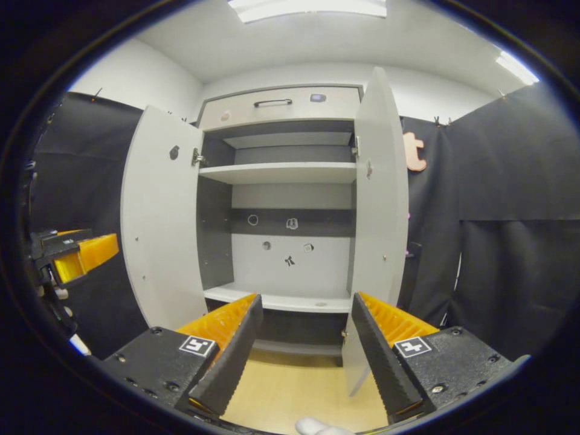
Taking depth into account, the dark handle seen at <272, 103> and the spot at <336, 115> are 198 millimetres apart.
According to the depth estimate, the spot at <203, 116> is 526 millimetres from the camera.
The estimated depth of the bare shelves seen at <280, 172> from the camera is 542 millimetres.
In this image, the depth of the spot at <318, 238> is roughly 755 millimetres.
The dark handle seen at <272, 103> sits 492 millimetres from the camera.
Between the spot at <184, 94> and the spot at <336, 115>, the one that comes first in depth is the spot at <336, 115>.
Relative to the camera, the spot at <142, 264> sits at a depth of 347 millimetres.
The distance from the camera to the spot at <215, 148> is 612 millimetres.
